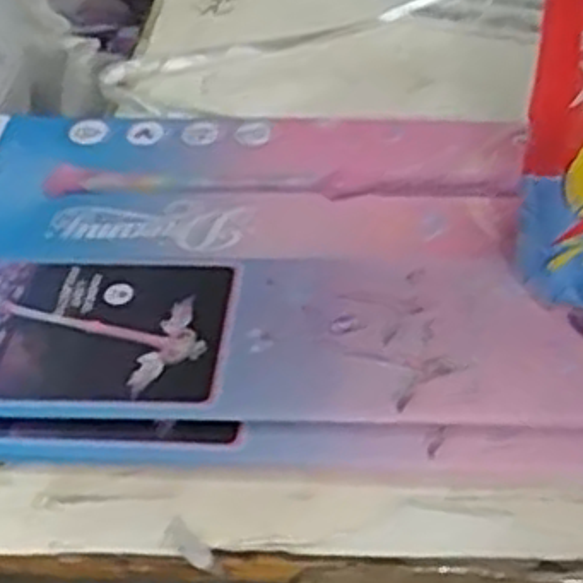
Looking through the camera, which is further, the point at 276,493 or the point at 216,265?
the point at 216,265

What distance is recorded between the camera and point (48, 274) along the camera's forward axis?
1.644 feet

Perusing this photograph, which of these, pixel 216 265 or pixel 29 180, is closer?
pixel 216 265

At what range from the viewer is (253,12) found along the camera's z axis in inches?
28.62

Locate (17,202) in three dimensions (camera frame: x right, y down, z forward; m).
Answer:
(-0.137, -0.045, 0.552)

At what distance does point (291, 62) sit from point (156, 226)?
18.4 cm

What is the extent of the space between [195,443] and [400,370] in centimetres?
8.7

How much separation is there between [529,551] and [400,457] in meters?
0.060

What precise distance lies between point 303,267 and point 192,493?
0.401 ft

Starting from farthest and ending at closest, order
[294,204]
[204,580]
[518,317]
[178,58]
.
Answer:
1. [178,58]
2. [294,204]
3. [518,317]
4. [204,580]

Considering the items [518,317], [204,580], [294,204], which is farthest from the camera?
[294,204]

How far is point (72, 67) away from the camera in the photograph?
89.4 cm

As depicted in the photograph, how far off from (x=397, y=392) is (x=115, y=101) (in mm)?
280

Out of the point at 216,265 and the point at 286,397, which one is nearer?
the point at 286,397

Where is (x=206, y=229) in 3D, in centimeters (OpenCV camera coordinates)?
(-4.0, -2.9, 51.6)

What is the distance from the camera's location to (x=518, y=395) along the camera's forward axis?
0.430 m

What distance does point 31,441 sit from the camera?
43.8 centimetres

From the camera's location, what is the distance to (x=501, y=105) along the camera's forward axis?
59.0 cm

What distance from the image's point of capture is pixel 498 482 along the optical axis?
412mm

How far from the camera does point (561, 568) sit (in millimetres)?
390

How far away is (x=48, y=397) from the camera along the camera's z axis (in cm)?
44.2

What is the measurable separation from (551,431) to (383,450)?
0.219 ft

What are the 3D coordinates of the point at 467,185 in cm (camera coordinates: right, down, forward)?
(8.8, -5.3, 53.0)
